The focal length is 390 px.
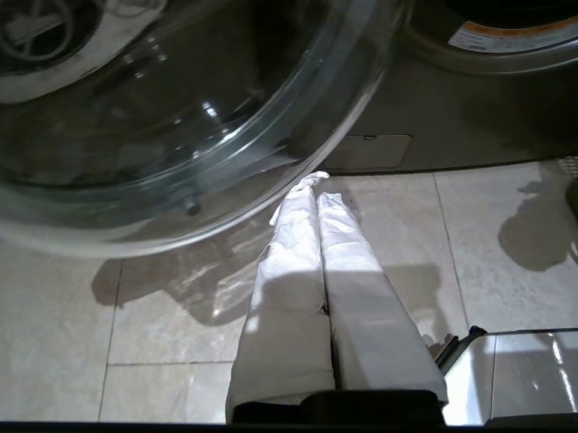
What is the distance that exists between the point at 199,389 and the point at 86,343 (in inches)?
9.57

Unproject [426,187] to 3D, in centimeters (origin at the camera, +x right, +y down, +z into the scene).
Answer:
(30.9, -6.5, 89.7)

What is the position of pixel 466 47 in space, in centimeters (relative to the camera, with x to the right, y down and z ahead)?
(28.0, -26.9, 62.9)

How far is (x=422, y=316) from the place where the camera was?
0.767m

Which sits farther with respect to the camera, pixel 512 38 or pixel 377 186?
pixel 377 186

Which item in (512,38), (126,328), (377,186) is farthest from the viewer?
(377,186)

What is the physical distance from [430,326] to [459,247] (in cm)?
18.4

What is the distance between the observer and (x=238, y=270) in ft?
2.665

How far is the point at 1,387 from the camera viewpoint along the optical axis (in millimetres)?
713

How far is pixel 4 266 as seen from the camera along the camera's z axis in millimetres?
819

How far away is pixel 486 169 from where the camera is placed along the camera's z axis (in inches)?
36.08

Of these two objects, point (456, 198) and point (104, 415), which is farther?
point (456, 198)

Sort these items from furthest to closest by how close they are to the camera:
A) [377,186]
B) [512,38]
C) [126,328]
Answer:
[377,186] → [126,328] → [512,38]

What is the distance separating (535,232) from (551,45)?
1.271 ft

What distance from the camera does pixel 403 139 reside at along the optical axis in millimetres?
788

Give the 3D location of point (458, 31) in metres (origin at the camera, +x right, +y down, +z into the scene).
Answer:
(0.259, -0.284, 0.610)

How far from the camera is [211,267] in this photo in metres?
0.815

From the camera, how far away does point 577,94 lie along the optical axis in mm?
720

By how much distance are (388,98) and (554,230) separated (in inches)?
19.21

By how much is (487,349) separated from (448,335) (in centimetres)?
27.0

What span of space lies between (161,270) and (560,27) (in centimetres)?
82.3

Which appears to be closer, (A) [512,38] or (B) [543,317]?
(A) [512,38]

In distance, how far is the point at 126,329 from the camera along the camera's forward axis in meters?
0.760
